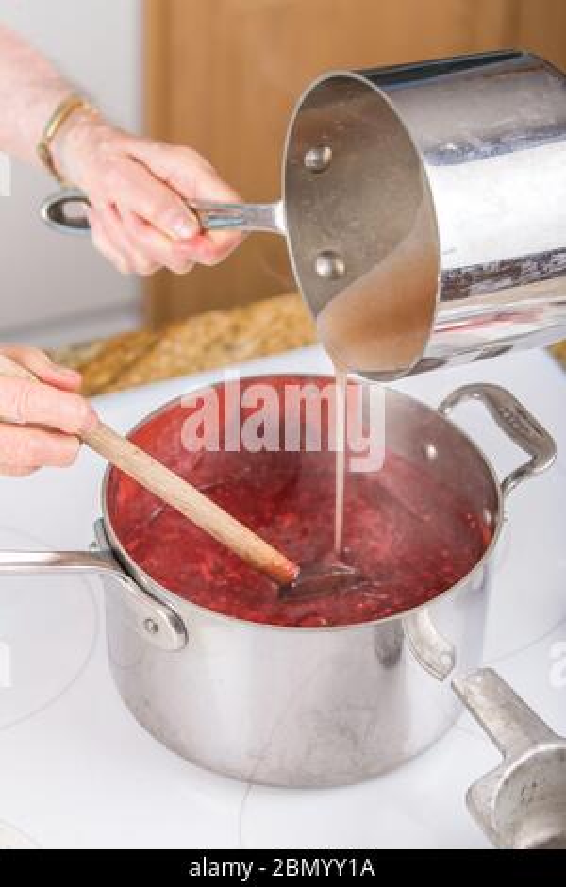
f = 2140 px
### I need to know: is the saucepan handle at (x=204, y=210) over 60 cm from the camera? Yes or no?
Yes.

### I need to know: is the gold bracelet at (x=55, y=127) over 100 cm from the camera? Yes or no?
Yes.

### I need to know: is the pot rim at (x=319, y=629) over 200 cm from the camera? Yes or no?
No.

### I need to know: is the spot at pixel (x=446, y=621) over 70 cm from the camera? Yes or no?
Yes.

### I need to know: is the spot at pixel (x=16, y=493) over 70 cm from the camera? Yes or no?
Yes.

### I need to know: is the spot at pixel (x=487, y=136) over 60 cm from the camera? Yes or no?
Yes.

